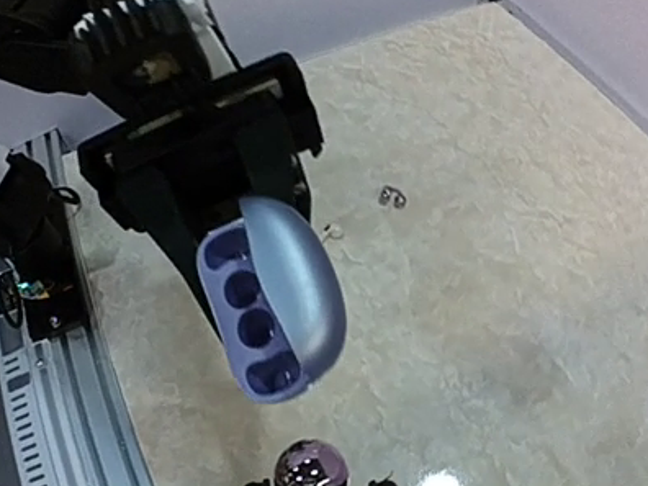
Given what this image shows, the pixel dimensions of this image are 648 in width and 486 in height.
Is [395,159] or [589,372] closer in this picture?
[589,372]

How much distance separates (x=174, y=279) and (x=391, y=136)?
1.001 feet

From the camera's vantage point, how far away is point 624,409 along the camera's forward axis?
461 mm

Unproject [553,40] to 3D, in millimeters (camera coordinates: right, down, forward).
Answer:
(354, -307, 768)

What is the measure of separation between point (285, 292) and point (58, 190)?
572 mm

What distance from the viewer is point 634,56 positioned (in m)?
0.654

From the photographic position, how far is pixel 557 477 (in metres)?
0.435

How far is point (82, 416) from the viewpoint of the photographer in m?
0.485

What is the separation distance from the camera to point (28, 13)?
250 millimetres

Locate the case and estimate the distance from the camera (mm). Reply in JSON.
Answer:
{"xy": [272, 295], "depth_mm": 164}

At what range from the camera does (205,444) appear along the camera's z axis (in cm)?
47.1

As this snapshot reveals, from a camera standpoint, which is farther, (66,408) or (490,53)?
(490,53)

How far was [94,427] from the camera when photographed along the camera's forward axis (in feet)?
1.573

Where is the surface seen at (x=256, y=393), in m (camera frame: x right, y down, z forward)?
(-0.022, 0.049, 0.175)

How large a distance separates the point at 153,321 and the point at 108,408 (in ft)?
0.326

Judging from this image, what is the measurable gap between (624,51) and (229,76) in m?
0.669

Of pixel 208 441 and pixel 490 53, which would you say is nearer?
pixel 208 441

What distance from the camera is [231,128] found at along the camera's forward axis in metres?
0.210
